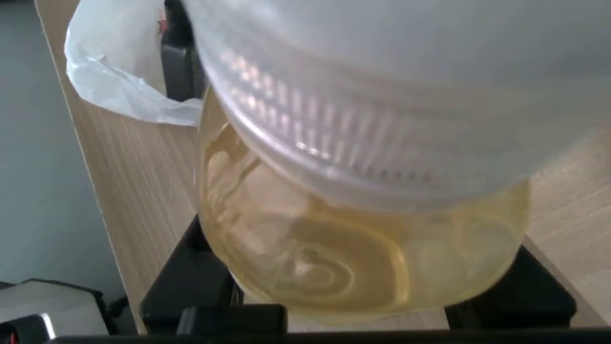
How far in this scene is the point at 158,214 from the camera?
334mm

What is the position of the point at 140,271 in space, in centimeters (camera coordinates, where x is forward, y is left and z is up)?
(29.7, 15.6, -9.6)

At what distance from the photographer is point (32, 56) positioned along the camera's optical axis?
4.139 ft

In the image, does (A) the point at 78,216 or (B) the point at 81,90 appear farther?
(A) the point at 78,216

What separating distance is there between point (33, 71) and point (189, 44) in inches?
51.43

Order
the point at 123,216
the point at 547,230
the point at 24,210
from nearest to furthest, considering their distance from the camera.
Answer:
the point at 123,216 → the point at 547,230 → the point at 24,210

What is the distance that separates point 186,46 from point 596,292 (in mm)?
554

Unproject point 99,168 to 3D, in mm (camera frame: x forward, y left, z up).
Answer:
(344, 226, 3)

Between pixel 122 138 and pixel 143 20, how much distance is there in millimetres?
162

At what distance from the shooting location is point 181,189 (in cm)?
35.8

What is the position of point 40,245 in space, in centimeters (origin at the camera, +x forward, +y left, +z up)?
(90.3, 76.7, -21.5)

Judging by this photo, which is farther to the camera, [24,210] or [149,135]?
[24,210]

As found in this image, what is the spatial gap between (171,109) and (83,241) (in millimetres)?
814

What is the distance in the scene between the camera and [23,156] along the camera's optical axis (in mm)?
1026

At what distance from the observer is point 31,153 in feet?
3.42

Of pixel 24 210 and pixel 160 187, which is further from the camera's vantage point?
pixel 24 210

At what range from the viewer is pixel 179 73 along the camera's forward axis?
1.218 feet

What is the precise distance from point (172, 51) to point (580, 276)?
0.55m

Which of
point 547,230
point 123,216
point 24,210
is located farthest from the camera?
point 24,210

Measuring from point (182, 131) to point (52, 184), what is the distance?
89.4cm

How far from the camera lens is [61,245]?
35.98 inches

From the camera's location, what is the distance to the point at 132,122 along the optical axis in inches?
15.35

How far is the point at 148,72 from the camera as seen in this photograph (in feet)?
1.41
